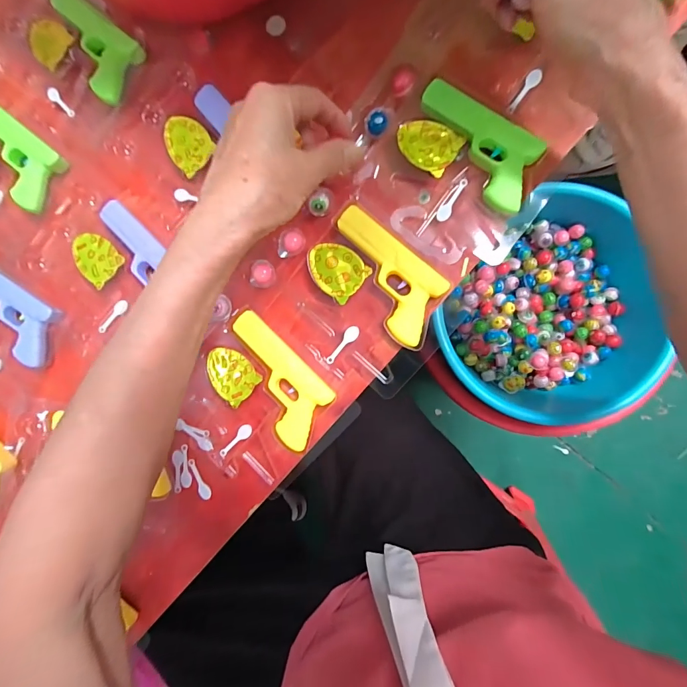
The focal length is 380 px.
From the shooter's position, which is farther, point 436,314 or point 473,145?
point 436,314

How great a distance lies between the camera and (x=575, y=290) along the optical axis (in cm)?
49.8

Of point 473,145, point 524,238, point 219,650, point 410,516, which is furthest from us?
point 219,650

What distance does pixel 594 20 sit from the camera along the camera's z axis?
203mm

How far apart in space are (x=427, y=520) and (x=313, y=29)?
508 millimetres

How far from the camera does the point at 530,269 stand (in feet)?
1.654

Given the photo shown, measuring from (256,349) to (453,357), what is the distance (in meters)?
0.239

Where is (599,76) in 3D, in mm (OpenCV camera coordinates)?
(151, -157, 221)

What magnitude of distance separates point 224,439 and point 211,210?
20.9 cm

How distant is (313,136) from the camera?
28.5 centimetres

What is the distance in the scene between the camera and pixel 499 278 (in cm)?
51.2

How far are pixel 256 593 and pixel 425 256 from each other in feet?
2.306

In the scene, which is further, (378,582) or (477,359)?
(477,359)

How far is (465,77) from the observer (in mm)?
310

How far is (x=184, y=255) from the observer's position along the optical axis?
0.211m

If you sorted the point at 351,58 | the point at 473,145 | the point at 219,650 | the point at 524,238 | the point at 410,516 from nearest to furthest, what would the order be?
1. the point at 473,145
2. the point at 351,58
3. the point at 410,516
4. the point at 524,238
5. the point at 219,650

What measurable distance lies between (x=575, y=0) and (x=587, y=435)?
970 millimetres

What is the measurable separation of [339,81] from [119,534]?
0.390m

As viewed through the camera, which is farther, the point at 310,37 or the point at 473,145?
the point at 310,37

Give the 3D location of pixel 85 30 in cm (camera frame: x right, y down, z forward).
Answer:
(-24.3, -29.4, 35.3)

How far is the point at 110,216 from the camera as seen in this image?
0.348m

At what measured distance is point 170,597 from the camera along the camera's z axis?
359 mm

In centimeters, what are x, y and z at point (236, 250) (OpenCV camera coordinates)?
(-6.2, -5.4, 21.8)
